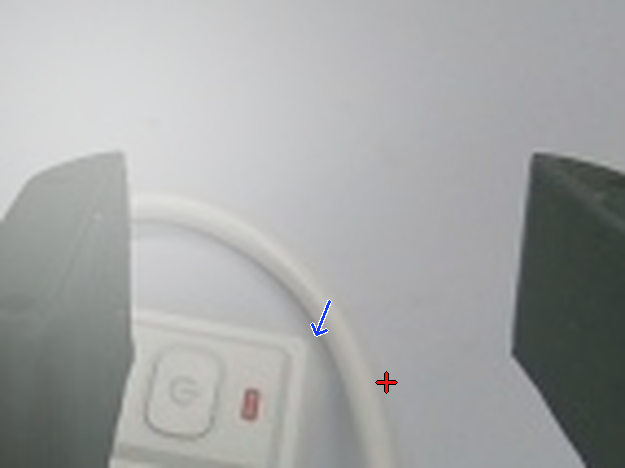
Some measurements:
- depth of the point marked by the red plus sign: 22.5cm
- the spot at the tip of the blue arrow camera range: 22.8cm
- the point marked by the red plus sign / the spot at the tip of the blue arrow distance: 2.0cm
